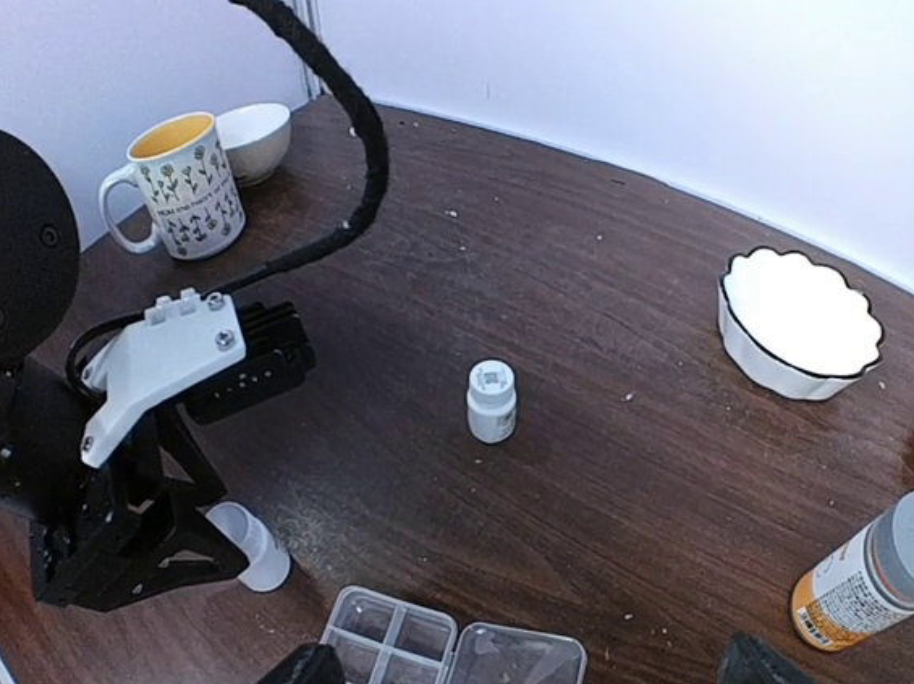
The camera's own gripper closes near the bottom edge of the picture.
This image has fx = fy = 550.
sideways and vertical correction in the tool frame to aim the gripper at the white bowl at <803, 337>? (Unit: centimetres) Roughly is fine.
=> 22 right, 4 down
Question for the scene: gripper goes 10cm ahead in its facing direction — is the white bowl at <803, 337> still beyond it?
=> yes
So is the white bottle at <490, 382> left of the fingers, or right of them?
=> left
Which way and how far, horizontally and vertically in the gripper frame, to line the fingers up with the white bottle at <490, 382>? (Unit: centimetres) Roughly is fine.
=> 2 left, 4 down
